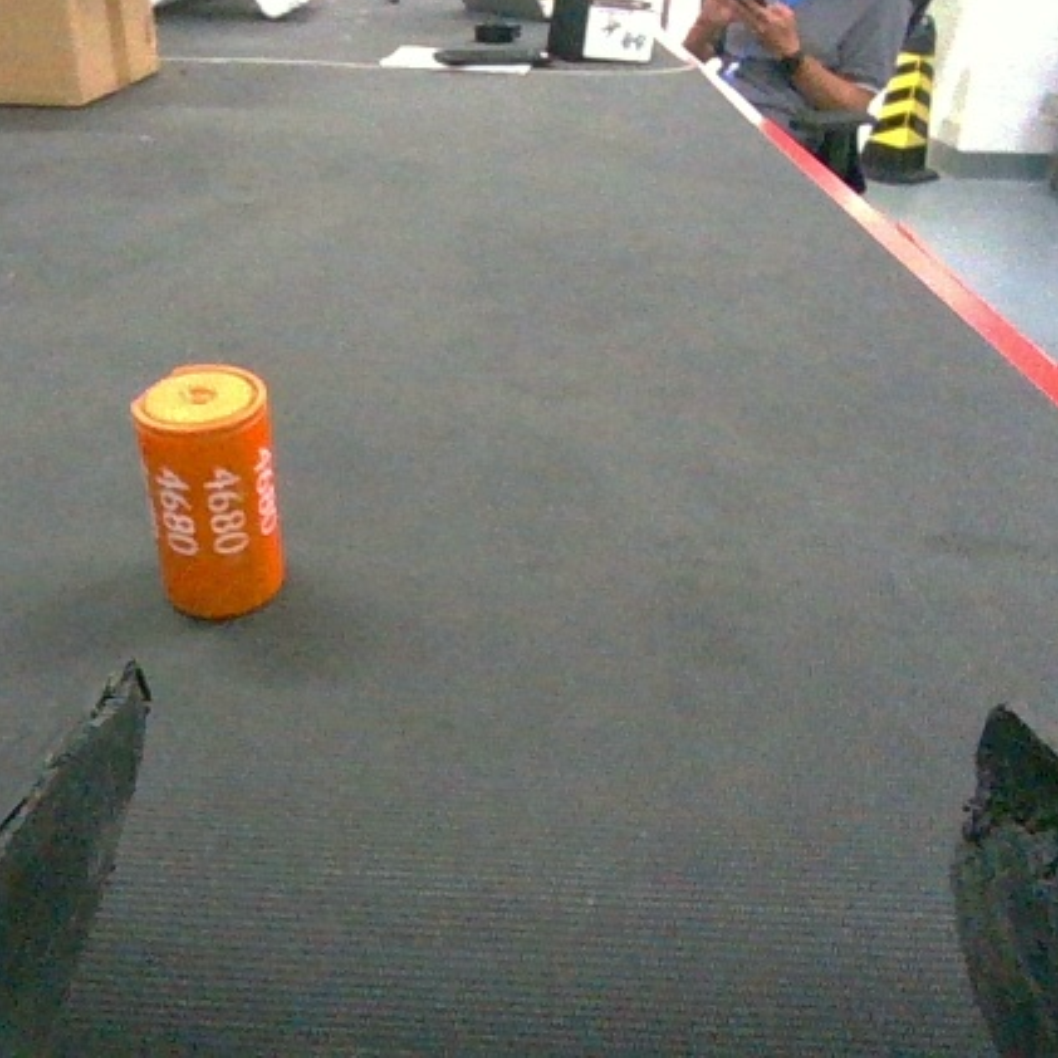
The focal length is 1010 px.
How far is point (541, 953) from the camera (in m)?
0.268
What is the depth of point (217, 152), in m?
0.986
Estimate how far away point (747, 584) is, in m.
0.396
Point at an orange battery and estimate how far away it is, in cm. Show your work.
Pixel: (209, 493)
Opposite edges: (194, 366), (230, 618)
Size in pixels = sqrt((230 - 194)^2 + (618 - 366)^2) = 255 px
True size: about 9.2 cm
Depth = focal length * true size / size in pixels = 1010 * 9.2 / 255 = 36.4 cm
